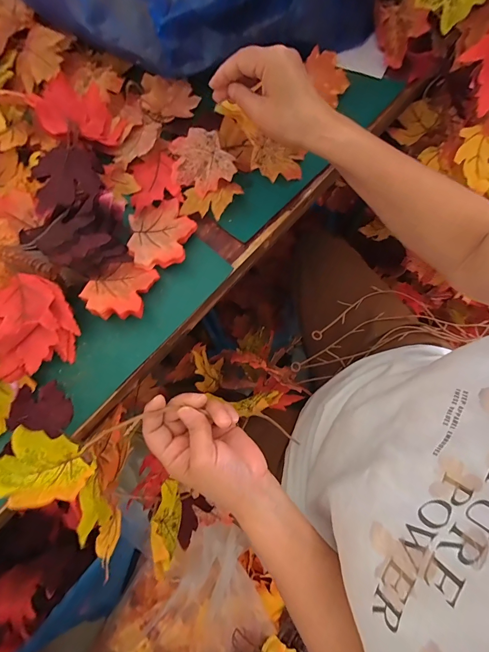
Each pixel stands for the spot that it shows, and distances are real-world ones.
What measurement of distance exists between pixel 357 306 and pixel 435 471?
0.363 metres

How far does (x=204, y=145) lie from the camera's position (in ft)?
1.334

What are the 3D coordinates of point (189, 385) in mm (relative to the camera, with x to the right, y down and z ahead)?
(-110, 117, 642)

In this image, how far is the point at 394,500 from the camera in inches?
9.81

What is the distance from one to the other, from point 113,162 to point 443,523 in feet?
1.685

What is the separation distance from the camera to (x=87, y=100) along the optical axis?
427 millimetres

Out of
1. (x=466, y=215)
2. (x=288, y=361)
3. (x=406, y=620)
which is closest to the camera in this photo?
(x=406, y=620)

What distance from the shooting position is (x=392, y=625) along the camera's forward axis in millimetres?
208

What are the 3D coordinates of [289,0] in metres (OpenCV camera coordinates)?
(0.053, -0.385, 0.381)

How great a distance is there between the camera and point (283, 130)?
323mm

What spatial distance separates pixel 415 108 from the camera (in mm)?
547

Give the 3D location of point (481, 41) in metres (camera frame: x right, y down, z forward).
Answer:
(0.276, -0.331, 0.376)

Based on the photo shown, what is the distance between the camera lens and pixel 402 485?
253 mm

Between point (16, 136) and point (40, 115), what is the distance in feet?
0.166

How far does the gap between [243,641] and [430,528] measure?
2.331ft

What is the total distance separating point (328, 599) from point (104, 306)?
0.352 metres

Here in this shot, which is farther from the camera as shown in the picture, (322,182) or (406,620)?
(322,182)

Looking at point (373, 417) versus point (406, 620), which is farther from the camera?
point (373, 417)

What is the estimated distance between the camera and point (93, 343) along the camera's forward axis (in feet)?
1.208

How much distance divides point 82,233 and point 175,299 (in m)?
0.124

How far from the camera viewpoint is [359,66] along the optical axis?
466mm

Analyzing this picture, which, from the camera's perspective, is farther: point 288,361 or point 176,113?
point 288,361

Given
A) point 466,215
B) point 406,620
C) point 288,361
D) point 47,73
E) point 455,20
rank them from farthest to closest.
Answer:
point 288,361 → point 47,73 → point 455,20 → point 466,215 → point 406,620
